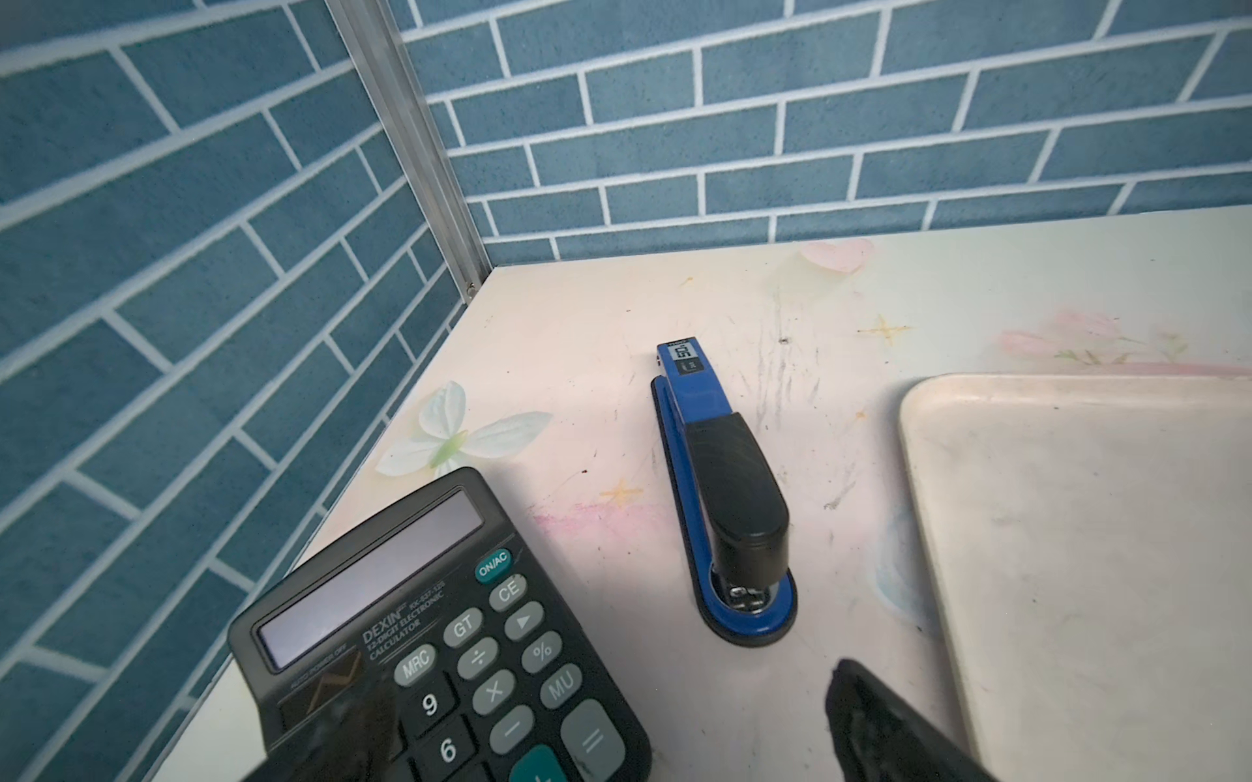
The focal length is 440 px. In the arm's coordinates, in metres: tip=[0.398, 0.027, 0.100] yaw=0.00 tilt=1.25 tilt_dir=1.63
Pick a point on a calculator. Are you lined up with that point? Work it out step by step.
Calculator: pixel (432, 642)
Where the gripper would land if lowered straight down: (644, 761)
Offset right in the picture ≈ -0.085 m
Offset up in the picture ≈ 0.039 m
Picture right, in the arm's axes = (cos(yaw), sin(yaw)) = (cos(0.00), sin(0.00)) = (1.000, 0.000)
Picture up, in the arm's axes = (-sin(yaw), cos(yaw)) = (0.000, 1.000)
Move = offset right · picture right + offset up · picture up = -0.085 · (1.000, 0.000) + 0.039 · (0.000, 1.000) = (-0.085, 0.039) m
New position = tip + move = (0.398, 0.027) + (-0.085, 0.039) = (0.313, 0.066) m
Distance to move = √((-0.085)² + 0.039²) = 0.094 m
Lined up (within 0.02 m)? 0.094 ≥ 0.02, so no
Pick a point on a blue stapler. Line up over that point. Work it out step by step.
Blue stapler: pixel (726, 494)
Where the gripper would land if lowered straight down: (644, 761)
Offset right in the picture ≈ 0.038 m
Offset up in the picture ≈ 0.064 m
Picture right, in the arm's axes = (cos(yaw), sin(yaw)) = (cos(0.00), sin(0.00)) = (1.000, 0.000)
Picture up, in the arm's axes = (-sin(yaw), cos(yaw)) = (0.000, 1.000)
Move = offset right · picture right + offset up · picture up = 0.038 · (1.000, 0.000) + 0.064 · (0.000, 1.000) = (0.038, 0.064) m
New position = tip + move = (0.398, 0.027) + (0.038, 0.064) = (0.436, 0.091) m
Distance to move = √(0.038² + 0.064²) = 0.074 m
Already lined up (within 0.02 m)? 0.074 ≥ 0.02, so no
